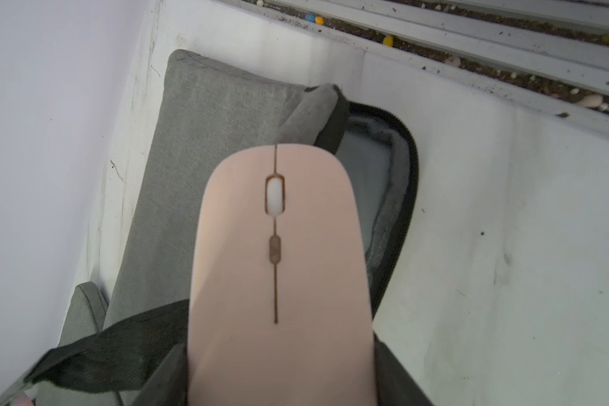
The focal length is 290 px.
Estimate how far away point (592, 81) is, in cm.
14.6
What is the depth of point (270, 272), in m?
0.088
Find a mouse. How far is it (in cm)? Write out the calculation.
Position in the image: (295, 182)
Edges: (189, 302), (370, 300)
Span in the image = √((370 - 189)² + (302 - 300)²) = 181 px
Physical span ≈ 5.4 cm
Depth = focal length × physical span / span in the image = 290 × 5.4 / 181 = 8.7 cm
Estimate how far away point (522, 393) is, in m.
0.148
